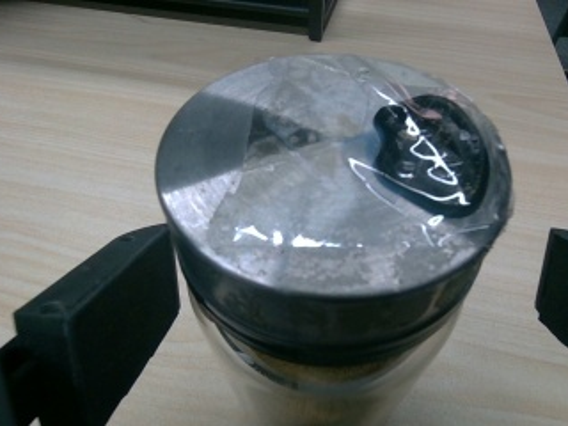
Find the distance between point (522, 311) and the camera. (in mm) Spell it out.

one hundred fifty millimetres

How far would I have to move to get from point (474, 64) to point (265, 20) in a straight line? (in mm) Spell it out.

one hundred seventy-three millimetres

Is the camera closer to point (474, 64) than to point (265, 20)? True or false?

true

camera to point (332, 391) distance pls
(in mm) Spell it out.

sixty-five millimetres

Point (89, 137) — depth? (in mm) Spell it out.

two hundred thirty-seven millimetres

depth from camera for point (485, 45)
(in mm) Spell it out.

two hundred ninety-three millimetres

